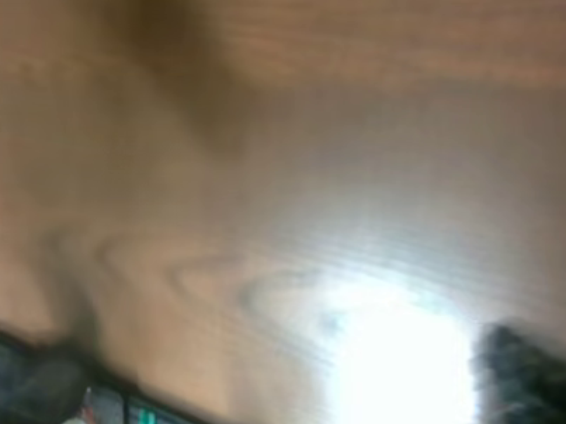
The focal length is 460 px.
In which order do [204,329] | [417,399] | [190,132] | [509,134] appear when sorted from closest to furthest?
[509,134] → [417,399] → [190,132] → [204,329]

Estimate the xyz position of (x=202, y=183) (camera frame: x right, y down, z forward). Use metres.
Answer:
(-0.084, -0.030, 0.474)

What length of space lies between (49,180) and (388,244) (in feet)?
1.45

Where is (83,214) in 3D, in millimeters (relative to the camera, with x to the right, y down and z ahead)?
(-252, 3, 566)

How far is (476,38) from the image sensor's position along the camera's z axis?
0.34 m

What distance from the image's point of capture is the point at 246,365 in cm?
49.2

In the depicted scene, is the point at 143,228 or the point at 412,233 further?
the point at 143,228

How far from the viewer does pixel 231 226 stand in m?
0.47

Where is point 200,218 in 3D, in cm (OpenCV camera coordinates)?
(-8.9, 0.7, 48.4)

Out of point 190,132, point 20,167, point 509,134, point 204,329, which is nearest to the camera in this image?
point 509,134

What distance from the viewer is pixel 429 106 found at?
14.31 inches

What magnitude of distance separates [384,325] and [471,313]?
0.07 meters

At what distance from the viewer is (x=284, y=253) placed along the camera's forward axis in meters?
0.45

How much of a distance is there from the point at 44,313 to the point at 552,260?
0.63 meters

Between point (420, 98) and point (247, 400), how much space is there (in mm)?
358

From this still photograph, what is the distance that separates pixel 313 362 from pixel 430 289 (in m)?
0.14

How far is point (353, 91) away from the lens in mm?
388

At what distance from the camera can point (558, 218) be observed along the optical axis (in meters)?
0.34

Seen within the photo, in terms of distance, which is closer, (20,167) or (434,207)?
(434,207)

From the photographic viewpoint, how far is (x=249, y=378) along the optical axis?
49.3 cm

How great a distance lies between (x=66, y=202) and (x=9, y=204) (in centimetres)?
12.5

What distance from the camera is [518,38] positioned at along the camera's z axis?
1.076ft

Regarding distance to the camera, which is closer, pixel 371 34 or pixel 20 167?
pixel 371 34
